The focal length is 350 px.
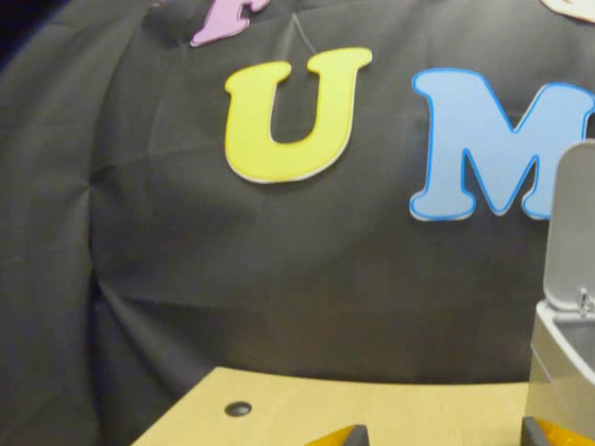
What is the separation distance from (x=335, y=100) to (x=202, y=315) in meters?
0.533

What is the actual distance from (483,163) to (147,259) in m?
0.697

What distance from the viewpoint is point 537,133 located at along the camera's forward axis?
47.0 cm

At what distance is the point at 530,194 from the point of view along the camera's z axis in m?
0.476

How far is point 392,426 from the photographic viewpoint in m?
0.438

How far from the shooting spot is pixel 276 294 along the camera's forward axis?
0.622 m

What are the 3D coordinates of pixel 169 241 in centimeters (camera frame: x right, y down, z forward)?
(-27.4, 3.1, 68.2)

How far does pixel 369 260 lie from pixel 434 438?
0.350m

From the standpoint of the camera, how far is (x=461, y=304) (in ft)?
1.705

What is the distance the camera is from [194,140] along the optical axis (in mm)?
675

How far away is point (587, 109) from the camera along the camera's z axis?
1.442 feet

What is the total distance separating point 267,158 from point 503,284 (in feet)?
1.645

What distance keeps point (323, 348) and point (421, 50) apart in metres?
0.677

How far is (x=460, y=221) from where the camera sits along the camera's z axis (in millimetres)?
519

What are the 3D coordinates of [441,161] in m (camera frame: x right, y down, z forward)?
(0.228, -0.121, 0.519)

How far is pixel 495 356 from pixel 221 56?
924 millimetres

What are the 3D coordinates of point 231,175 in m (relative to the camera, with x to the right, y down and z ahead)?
(-0.132, -0.102, 0.645)

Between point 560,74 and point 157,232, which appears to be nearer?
point 560,74

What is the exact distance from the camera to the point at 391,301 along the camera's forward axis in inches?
21.96

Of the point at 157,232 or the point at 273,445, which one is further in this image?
the point at 157,232
